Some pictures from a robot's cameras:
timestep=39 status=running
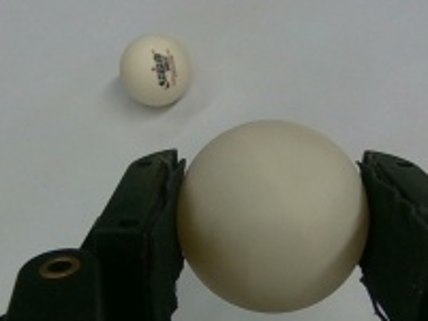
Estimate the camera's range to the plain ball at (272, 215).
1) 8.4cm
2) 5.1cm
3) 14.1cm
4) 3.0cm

1

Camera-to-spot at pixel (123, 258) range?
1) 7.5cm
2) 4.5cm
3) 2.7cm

1

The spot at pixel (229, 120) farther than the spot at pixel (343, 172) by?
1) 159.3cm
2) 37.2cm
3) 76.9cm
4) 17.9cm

4

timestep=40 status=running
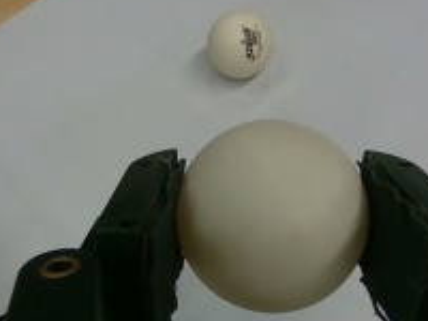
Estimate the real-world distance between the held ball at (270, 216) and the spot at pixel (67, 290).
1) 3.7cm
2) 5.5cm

1

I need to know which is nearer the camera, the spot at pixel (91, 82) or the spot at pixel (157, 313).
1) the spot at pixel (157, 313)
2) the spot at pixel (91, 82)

1

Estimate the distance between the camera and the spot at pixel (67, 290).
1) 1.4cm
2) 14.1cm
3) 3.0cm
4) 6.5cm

4

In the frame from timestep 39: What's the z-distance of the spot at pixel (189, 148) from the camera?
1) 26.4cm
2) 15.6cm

1

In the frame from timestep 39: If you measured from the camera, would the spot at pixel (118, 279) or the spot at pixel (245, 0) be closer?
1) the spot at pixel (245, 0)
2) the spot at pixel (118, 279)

2

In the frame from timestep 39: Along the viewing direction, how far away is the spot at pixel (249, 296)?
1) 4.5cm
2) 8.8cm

2

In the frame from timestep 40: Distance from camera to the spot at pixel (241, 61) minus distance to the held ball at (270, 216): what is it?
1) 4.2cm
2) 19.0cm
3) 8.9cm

2

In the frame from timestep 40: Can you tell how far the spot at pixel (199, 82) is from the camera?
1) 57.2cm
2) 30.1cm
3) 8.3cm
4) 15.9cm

2

